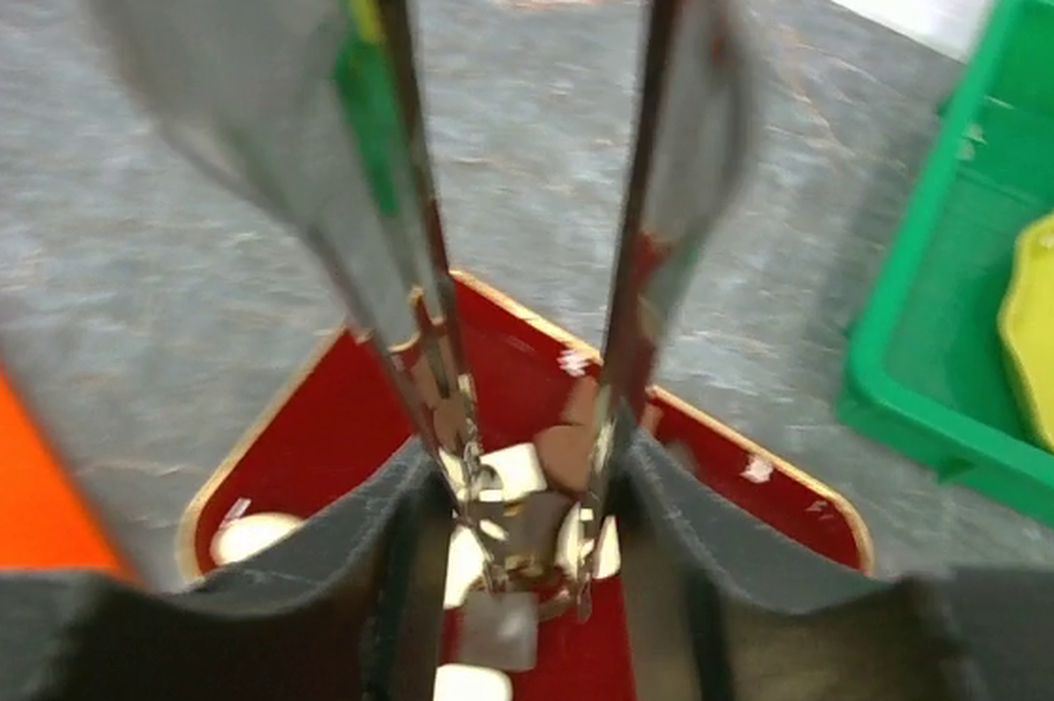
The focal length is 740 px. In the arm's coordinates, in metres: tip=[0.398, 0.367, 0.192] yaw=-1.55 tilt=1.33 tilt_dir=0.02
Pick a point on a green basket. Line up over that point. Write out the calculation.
Green basket: pixel (1047, 114)
Going straight down, the gripper lands at: (529, 567)
Gap right in the image ≈ 0.279 m
Gap up in the image ≈ 0.236 m
Image right, in the arm's axes = (cos(yaw), sin(yaw)) = (cos(-1.55), sin(-1.55)) = (0.021, -1.000)
Image up, in the arm's axes = (-sin(yaw), cos(yaw)) = (1.000, 0.021)
Move = gap right · image right + gap up · image up = 0.279 · (0.021, -1.000) + 0.236 · (1.000, 0.021) = (0.242, -0.274) m
Target = tip + move = (0.398, 0.367) + (0.242, -0.274) = (0.640, 0.093) m
Length of the move = √(0.242² + (-0.274)²) = 0.366 m
Lined up already (within 0.02 m)? 0.366 ≥ 0.02, so no
